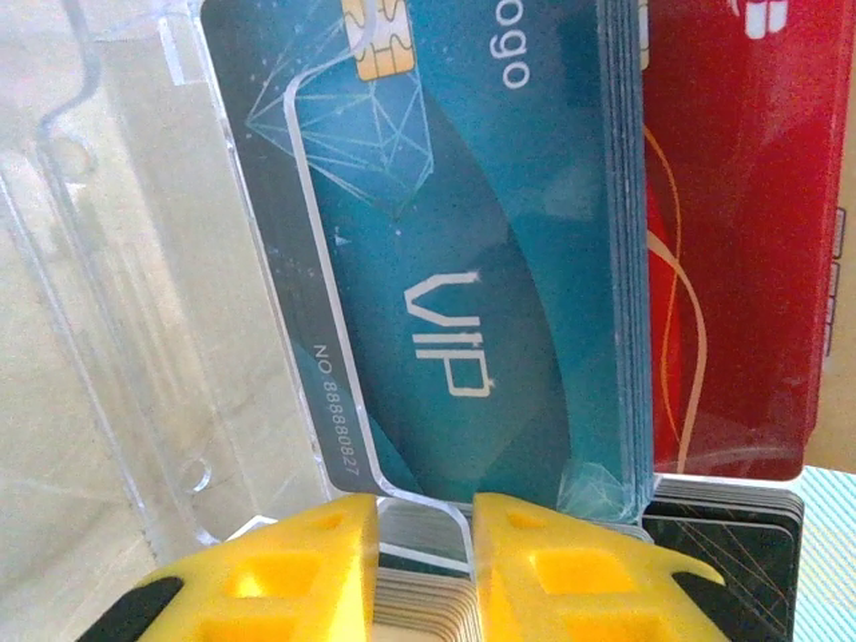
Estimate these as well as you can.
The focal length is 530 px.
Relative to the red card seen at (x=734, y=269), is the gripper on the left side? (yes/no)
Yes
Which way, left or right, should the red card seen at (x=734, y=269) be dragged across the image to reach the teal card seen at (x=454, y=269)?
left
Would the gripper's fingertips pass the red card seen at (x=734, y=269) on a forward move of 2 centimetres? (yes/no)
Yes
